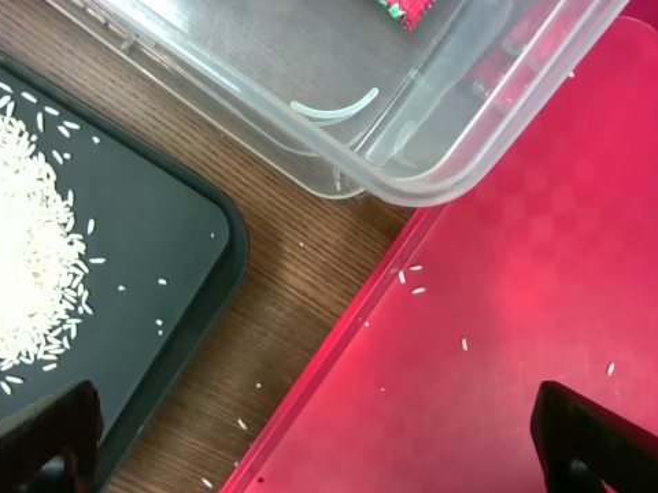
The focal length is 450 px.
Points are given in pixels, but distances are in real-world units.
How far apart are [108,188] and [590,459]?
0.621ft

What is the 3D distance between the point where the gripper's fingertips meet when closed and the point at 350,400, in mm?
133

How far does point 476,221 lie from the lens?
0.21m

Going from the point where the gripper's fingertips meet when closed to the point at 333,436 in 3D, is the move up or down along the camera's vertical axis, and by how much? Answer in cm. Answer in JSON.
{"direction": "down", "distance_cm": 6.1}

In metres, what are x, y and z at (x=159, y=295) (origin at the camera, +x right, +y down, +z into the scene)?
(-0.076, 0.022, 0.199)

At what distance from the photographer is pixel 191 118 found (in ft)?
0.63

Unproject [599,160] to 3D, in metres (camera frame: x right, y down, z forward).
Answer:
(0.131, -0.041, 0.216)

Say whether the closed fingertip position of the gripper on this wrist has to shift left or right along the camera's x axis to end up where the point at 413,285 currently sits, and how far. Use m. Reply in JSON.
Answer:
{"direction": "right", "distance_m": 0.043}

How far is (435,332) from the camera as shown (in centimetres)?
22.0

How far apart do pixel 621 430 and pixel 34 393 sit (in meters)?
0.23

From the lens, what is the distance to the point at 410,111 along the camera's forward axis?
0.648ft

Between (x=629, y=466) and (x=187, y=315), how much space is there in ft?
0.57

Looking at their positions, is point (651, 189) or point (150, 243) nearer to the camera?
point (150, 243)

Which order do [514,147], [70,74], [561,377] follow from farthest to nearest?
[561,377]
[514,147]
[70,74]

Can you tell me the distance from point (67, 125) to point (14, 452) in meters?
0.15

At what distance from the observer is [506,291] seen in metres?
0.22

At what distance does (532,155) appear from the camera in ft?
0.69

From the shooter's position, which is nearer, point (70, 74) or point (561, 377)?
point (70, 74)

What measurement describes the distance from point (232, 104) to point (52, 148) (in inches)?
3.04

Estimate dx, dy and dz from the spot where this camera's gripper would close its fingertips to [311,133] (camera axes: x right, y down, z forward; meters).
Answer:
(-0.001, -0.058, 0.000)

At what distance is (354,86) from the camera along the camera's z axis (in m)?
0.19

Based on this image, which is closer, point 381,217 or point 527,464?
point 381,217

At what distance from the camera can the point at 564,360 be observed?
232 millimetres

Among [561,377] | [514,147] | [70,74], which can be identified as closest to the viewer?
[70,74]

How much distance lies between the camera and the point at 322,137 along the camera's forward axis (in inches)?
3.77

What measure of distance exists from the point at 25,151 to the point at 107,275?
0.201 ft

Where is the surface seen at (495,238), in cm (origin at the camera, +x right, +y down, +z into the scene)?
(8.0, -0.4, 21.6)
